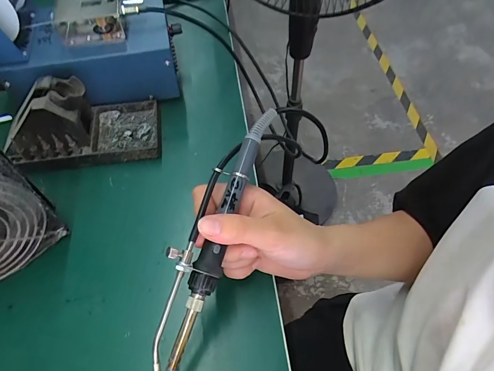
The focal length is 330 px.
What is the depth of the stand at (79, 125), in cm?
34.5
